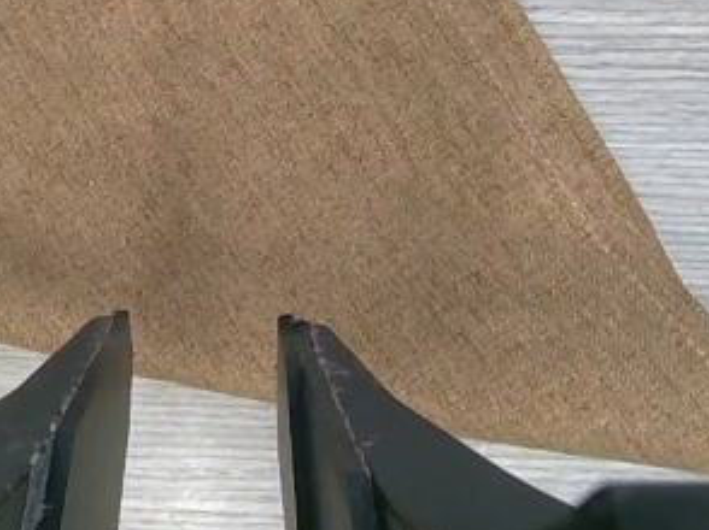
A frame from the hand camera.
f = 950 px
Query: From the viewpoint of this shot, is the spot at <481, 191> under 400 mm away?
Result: yes
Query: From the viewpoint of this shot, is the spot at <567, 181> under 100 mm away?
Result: no
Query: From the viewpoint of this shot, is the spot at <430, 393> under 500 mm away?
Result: yes
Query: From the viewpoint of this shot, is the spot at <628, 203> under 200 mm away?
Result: no
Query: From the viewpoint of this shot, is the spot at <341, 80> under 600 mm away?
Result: yes
